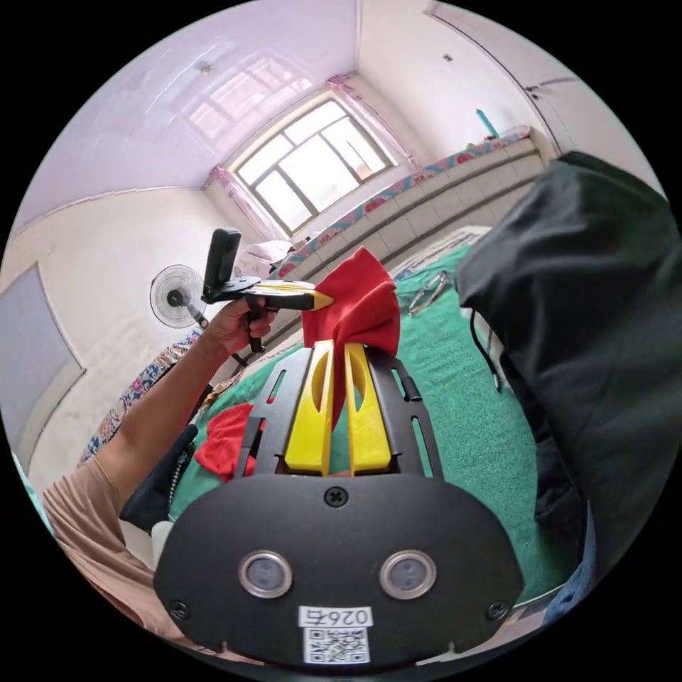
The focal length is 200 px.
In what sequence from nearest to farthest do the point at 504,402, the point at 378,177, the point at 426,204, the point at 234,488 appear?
1. the point at 234,488
2. the point at 504,402
3. the point at 426,204
4. the point at 378,177

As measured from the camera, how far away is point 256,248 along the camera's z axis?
234.5 centimetres

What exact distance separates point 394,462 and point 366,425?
0.056 ft

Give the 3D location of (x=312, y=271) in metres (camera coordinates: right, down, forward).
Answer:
(-0.228, -0.537, 1.404)

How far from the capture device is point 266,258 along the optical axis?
237.2 cm

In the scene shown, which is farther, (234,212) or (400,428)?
(234,212)

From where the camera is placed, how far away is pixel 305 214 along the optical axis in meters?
3.079

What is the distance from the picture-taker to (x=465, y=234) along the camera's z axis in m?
0.605

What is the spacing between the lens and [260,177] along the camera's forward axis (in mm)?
2710

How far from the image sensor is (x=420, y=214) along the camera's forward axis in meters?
1.139

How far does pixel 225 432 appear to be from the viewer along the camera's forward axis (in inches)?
21.66

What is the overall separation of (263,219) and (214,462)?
355.5cm

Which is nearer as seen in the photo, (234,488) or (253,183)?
(234,488)

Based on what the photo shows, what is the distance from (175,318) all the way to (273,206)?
9.785 ft

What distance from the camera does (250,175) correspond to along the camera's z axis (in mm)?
2676

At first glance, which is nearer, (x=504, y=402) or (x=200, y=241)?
(x=504, y=402)

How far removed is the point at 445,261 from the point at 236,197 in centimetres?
375.9

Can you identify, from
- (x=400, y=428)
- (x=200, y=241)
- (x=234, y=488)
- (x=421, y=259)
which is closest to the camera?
(x=234, y=488)

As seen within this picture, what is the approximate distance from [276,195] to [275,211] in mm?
312

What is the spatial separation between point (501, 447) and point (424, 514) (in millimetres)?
212

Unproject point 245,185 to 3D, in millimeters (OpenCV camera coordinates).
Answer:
(-1813, -2955, 2740)

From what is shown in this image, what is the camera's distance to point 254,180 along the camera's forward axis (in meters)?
2.735

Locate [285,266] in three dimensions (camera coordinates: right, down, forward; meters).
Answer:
(-0.431, -0.579, 1.384)
